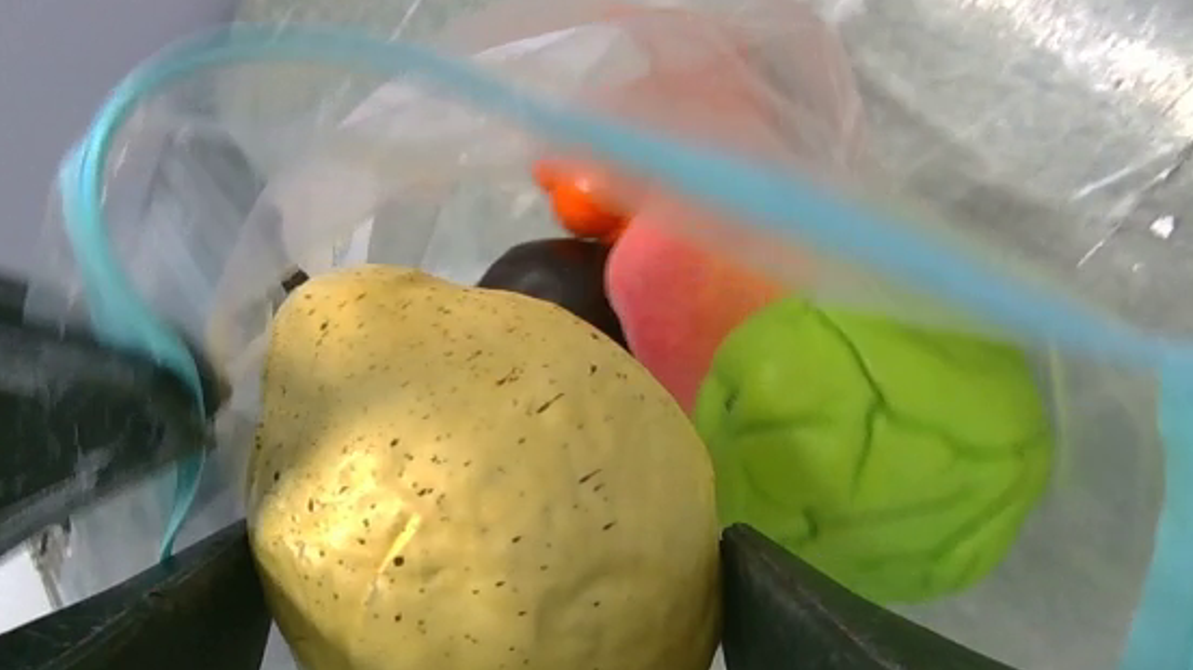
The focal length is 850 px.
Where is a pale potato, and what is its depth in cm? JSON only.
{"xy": [441, 504], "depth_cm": 11.0}
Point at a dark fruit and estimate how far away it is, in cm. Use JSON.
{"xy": [560, 275], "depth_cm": 28.1}
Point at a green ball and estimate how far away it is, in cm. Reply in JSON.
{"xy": [874, 448], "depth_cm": 17.5}
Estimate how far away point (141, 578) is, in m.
0.111
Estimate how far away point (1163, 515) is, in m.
0.225
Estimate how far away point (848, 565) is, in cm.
18.5
